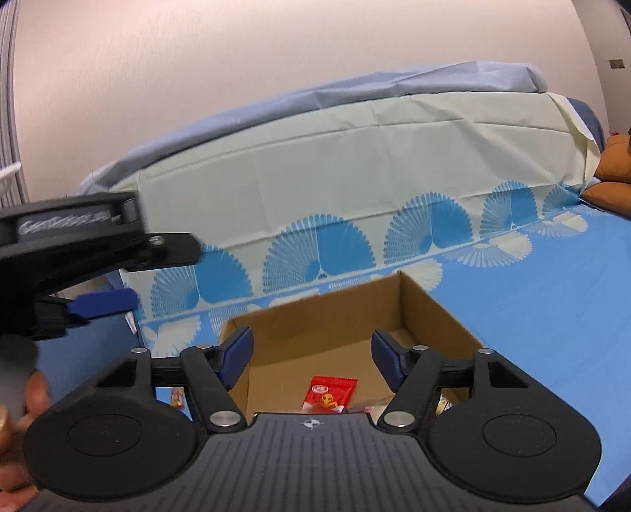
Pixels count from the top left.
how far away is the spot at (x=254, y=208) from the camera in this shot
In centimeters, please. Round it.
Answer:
67 cm
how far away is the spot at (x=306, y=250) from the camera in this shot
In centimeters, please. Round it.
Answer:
69 cm
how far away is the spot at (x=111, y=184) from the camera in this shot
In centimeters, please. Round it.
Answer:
65 cm
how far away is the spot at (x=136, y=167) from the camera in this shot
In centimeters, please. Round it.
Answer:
64 cm
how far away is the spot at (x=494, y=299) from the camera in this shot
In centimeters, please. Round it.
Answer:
49 cm
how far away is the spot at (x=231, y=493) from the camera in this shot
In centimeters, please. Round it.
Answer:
4 cm
